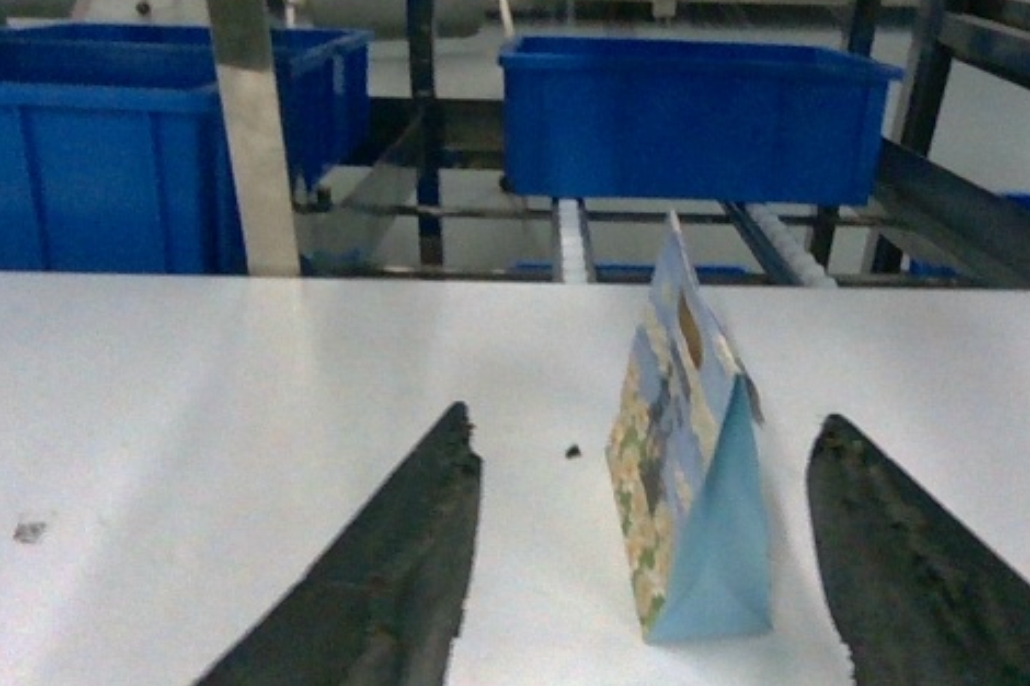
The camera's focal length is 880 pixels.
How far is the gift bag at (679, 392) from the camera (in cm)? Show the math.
Real size ~ 17.6 cm
Endpoints: (667, 238), (699, 635)
Size in pixels = sqrt((699 - 667)**2 + (635 - 238)**2) = 398 px
Distance = focal length * real size / size in pixels = 880 * 17.6 / 398 = 38.9 cm
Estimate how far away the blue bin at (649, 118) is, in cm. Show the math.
Real size ~ 44.0 cm
Endpoints: (505, 114), (880, 126)
Size in pixels = sqrt((880 - 505)**2 + (126 - 114)**2) = 375 px
Distance = focal length * real size / size in pixels = 880 * 44.0 / 375 = 103.3 cm
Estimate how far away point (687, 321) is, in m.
0.383
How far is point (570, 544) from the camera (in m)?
0.429
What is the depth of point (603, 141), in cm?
103.2
